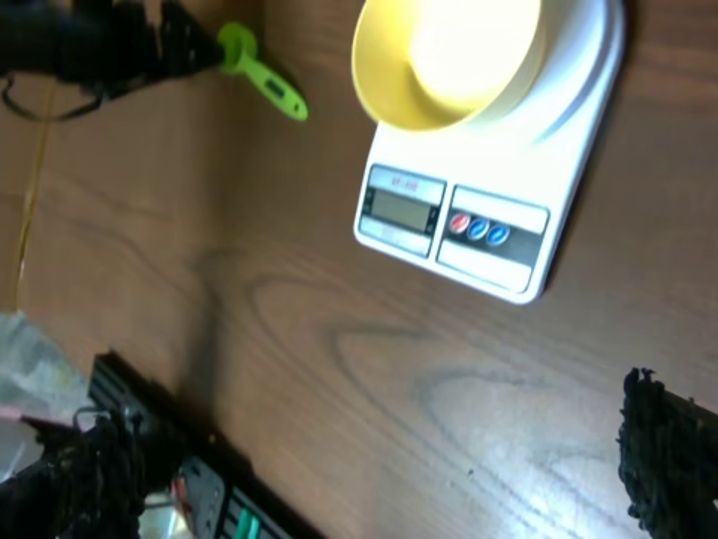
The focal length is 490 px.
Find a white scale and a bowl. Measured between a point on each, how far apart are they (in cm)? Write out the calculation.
White scale: at (467, 192), depth ≈ 32.2 cm
Bowl: at (448, 53), depth ≈ 31.5 cm
Gap across the image ≈ 9.1 cm
Depth gap = 32.2 − 31.5 = 0.7 cm
Straight-line distance = √(gap across the image² + depth gap²) = √(9.1² + 0.7²) = 9.1 cm
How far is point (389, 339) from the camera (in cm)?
37.9
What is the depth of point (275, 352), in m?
0.45
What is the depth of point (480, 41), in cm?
30.0
